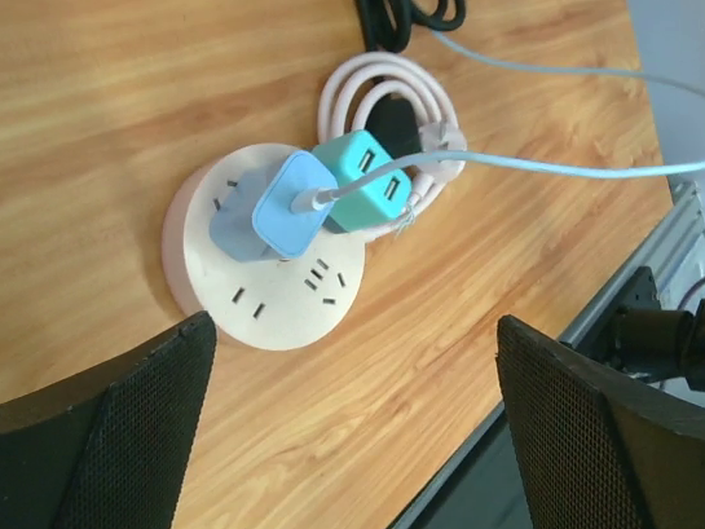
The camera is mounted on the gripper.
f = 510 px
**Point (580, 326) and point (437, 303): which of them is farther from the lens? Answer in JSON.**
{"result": "point (580, 326)"}

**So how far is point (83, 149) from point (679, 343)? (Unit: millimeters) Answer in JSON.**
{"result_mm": 476}

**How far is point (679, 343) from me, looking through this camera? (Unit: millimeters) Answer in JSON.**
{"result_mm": 437}

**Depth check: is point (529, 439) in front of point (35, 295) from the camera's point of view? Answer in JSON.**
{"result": true}

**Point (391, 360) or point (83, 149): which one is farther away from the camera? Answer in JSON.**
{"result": "point (391, 360)"}

